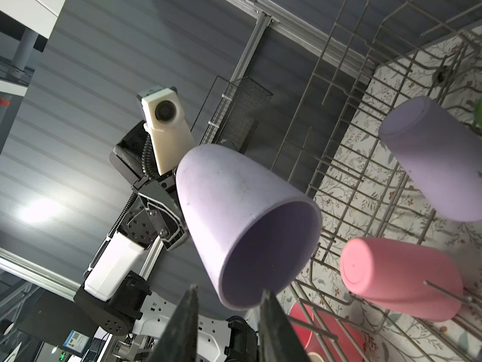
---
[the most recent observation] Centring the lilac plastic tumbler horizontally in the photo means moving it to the left.
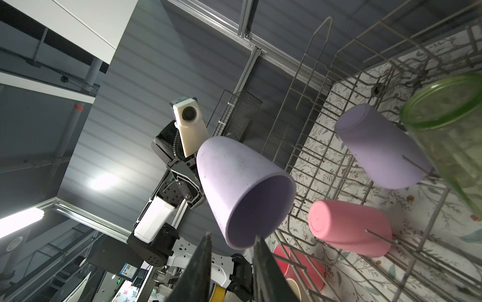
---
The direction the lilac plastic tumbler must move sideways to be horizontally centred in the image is left.
